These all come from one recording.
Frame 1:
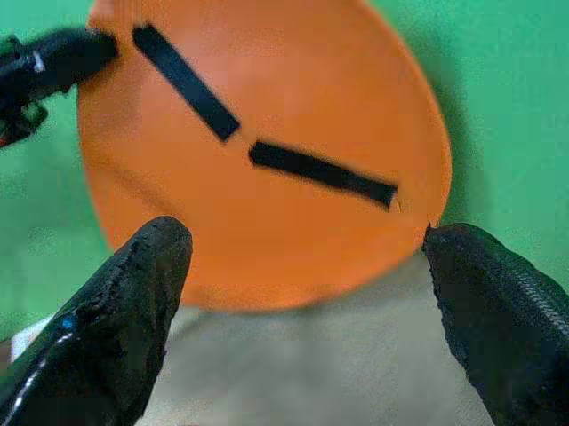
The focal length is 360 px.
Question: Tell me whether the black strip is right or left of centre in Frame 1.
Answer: Left

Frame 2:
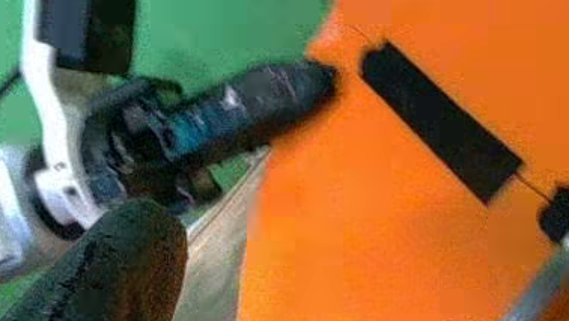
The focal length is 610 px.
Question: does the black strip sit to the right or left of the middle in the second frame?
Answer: Right

